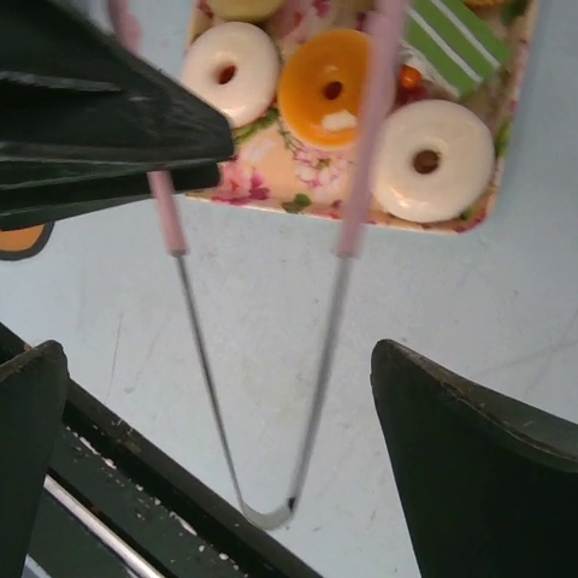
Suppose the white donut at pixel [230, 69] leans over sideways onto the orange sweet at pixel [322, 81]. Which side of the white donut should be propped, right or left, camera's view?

right

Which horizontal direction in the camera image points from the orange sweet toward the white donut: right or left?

left

